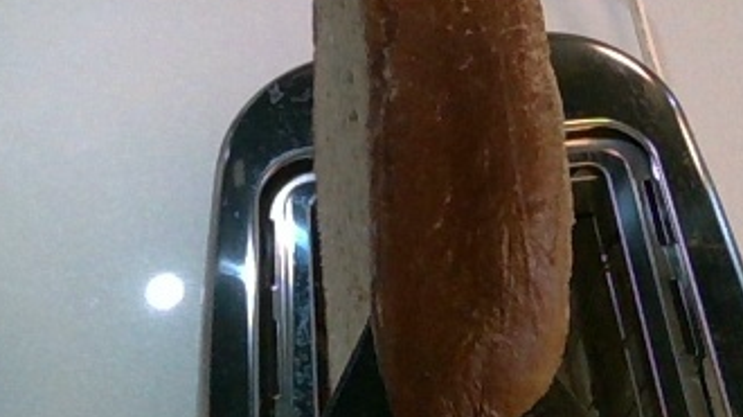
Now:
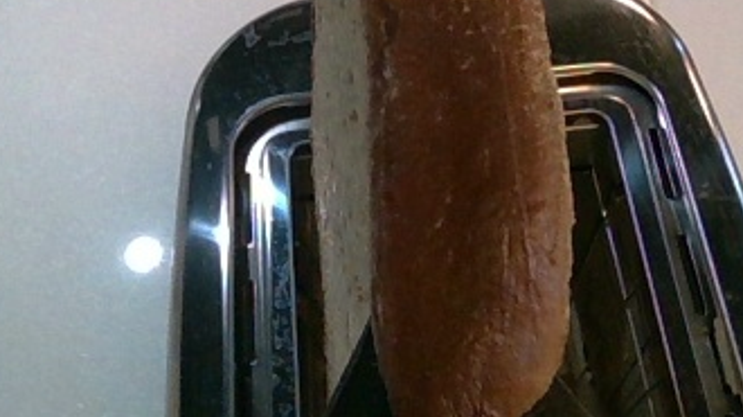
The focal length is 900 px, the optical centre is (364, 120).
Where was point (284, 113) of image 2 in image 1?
[306, 165]
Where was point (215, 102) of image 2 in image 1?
[241, 152]
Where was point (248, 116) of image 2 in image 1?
[273, 167]
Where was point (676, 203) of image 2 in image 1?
[668, 250]
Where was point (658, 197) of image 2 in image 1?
[652, 244]
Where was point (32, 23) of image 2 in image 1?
[66, 71]
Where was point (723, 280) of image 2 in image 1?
[712, 322]
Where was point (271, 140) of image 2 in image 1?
[293, 190]
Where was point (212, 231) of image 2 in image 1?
[239, 272]
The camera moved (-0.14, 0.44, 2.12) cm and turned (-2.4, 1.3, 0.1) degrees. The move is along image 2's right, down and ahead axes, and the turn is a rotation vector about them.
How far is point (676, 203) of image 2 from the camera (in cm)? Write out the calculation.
In image 1: (668, 250)
Lens distortion: small
With the camera's turn undone = (668, 250) rotated by (2.4, -1.3, -0.1) degrees = (644, 210)
Shift in x = 644 - 676 = -32 px
Pixels from centre = 644 - 364 = 280 px
Depth = (focal length × move right - pixels from centre × move ahead) / shift = (900 × (-0.14) - 280 × 2.12) / (-32) = (-126 - 593.6) / (-32) = -719.6 / (-32) = 22.5 cm
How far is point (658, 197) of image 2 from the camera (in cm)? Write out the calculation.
In image 1: (652, 244)
Lens distortion: small
With the camera's turn undone = (652, 244) rotated by (2.4, -1.3, -0.1) degrees = (628, 205)
Shift in x = 628 - 658 = -30 px
Pixels from centre = 628 - 364 = 264 px
Depth = (focal length × move right - pixels from centre × move ahead) / shift = (900 × (-0.14) - 264 × 2.12) / (-30) = (-126 - 559.68) / (-30) = -685.68 / (-30) = 22.9 cm
